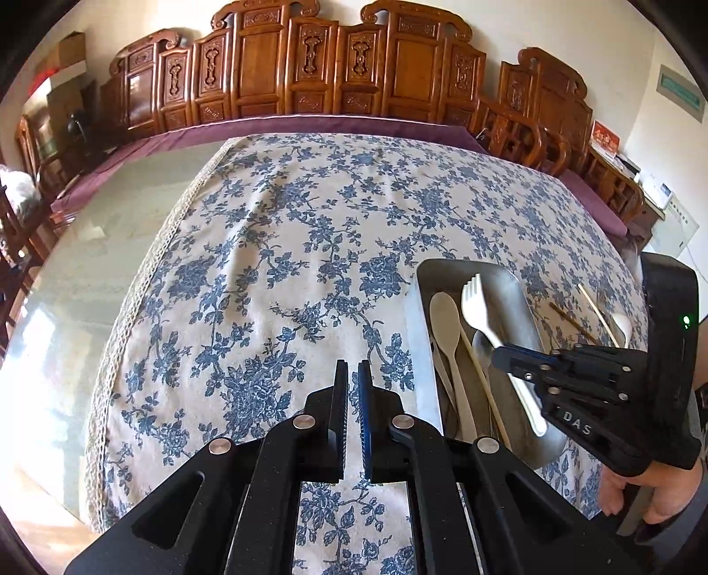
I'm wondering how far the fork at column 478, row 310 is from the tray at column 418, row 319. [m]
Just about 0.053 m.
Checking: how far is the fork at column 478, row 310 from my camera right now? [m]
0.203 m.
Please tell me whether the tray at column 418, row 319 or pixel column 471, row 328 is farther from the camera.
Pixel column 471, row 328.
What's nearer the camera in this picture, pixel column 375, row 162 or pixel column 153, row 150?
The nearer one is pixel column 375, row 162.
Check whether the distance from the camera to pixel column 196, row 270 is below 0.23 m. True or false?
false
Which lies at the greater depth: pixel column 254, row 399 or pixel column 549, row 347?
The more distant is pixel column 549, row 347.
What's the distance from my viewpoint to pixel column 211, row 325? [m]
Approximately 0.255 m.
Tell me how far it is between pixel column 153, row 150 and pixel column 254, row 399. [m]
Best guess: 1.229 m.
